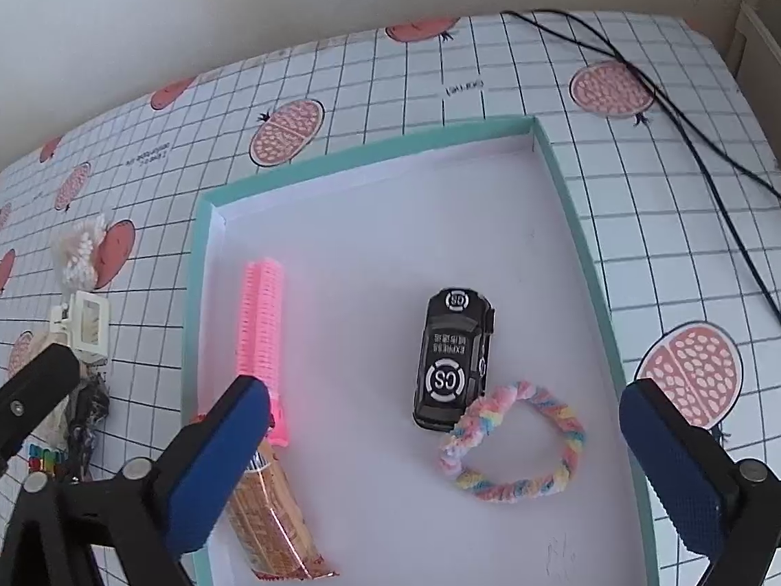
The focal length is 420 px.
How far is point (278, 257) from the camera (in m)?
0.26
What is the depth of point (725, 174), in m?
0.24
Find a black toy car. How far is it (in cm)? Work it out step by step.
Location: (458, 315)
Edge pixels: (420, 355), (486, 364)
Apparent size = sqrt((486 - 420)**2 + (364 - 355)**2) = 67 px
Real size ~ 3.1 cm
Distance from the camera = focal length * real size / apparent size = 420 * 3.1 / 67 = 19.4 cm
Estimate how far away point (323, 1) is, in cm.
38.1
